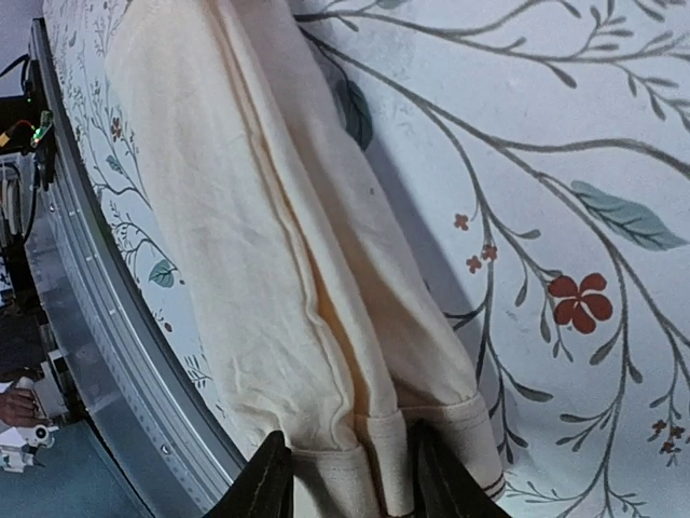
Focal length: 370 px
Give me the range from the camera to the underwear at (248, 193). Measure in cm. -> 8.8 cm.
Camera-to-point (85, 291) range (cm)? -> 28.5 cm.
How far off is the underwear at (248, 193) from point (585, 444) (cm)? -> 11.1 cm.
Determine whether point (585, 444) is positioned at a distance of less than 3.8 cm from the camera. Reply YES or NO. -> NO.
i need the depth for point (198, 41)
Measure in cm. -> 8.8 cm.
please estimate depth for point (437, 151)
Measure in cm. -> 8.3 cm.
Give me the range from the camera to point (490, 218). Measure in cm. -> 8.0 cm.
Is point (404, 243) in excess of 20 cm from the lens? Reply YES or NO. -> NO.
